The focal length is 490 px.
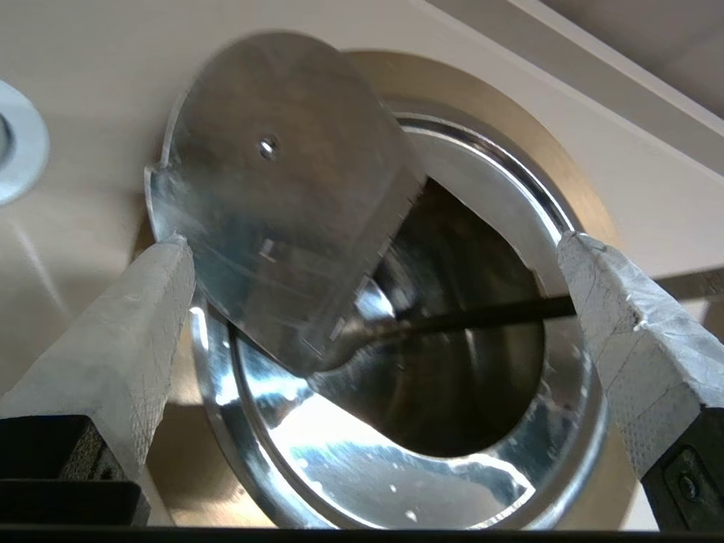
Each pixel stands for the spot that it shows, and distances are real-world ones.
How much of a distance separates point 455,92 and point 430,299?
12.1 centimetres

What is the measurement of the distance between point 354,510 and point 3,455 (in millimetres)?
172

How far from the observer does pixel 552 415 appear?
27.4cm

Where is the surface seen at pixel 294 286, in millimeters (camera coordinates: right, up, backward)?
(-30, -7, -216)

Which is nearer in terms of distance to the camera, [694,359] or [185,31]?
[694,359]

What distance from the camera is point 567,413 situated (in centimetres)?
27.8

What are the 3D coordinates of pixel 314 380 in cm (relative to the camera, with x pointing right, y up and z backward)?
(-2.2, -5.0, -22.2)

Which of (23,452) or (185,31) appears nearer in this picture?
(23,452)

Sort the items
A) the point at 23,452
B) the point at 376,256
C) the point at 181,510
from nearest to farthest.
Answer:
the point at 23,452, the point at 181,510, the point at 376,256

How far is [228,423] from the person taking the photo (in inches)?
7.68

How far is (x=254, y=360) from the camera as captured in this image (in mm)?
210

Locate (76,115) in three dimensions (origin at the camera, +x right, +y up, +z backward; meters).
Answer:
(-0.125, 0.068, -0.206)

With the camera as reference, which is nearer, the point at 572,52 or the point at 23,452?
the point at 23,452

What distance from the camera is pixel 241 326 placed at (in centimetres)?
20.1

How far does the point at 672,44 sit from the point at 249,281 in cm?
35.6

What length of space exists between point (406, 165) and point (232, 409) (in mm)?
150

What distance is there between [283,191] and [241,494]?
125 mm

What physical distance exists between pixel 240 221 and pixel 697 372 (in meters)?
0.159

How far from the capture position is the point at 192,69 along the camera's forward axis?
0.771ft

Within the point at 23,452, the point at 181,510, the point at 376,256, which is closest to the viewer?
the point at 23,452

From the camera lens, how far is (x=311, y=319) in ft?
0.727

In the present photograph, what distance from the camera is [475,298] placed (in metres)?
0.278

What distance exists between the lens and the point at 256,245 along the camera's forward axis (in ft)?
0.666
